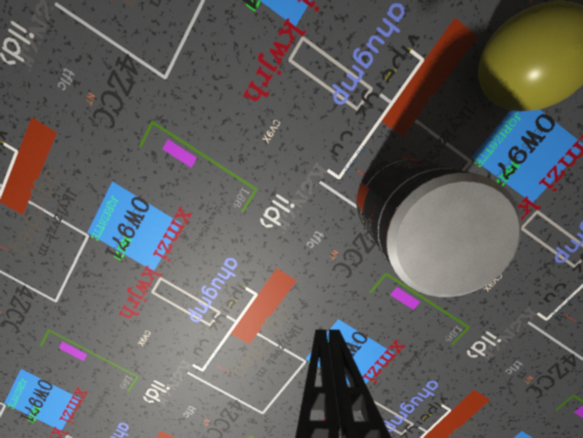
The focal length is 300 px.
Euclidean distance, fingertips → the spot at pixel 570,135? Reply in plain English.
Close to 28.6 centimetres.
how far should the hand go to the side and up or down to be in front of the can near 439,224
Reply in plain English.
Shift 6.6 centimetres to the right and 2.1 centimetres up.
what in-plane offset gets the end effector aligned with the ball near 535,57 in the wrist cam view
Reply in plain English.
Move the gripper 13.3 centimetres to the right and 11.1 centimetres up.
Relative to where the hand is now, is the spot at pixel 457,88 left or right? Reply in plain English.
The spot at pixel 457,88? right.
